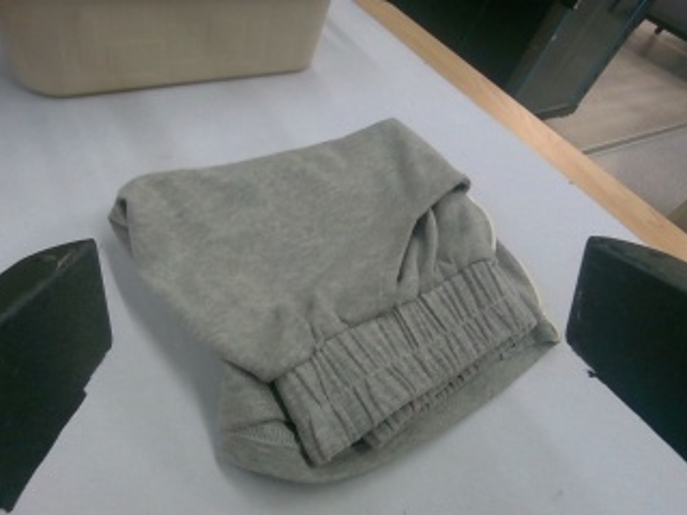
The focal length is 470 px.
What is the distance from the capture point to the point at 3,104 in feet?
0.99

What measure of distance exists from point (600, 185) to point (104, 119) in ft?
1.50

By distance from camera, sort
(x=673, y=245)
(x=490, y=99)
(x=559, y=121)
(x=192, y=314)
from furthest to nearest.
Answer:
(x=559, y=121) > (x=490, y=99) > (x=673, y=245) > (x=192, y=314)

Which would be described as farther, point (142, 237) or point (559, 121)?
point (559, 121)

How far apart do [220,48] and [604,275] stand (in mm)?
350

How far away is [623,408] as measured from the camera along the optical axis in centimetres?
28.0

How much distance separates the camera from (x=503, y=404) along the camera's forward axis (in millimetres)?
259

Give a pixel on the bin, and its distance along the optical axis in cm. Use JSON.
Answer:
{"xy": [155, 39], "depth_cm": 32.1}

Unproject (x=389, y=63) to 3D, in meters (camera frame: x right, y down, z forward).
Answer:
(0.047, -0.203, 0.491)

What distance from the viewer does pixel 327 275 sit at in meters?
0.25

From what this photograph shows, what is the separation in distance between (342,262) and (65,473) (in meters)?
0.16

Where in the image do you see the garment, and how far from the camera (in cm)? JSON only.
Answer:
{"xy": [323, 267], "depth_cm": 26.4}

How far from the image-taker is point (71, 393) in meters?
0.07

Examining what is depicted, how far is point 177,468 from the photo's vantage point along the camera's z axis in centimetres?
19.2

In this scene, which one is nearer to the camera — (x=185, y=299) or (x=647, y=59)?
(x=185, y=299)

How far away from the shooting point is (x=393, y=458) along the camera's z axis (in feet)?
0.71

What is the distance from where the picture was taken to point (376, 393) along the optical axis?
0.666ft

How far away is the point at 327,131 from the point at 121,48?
0.536 feet

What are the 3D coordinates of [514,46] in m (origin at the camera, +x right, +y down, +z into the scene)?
(0.508, -0.635, 1.440)
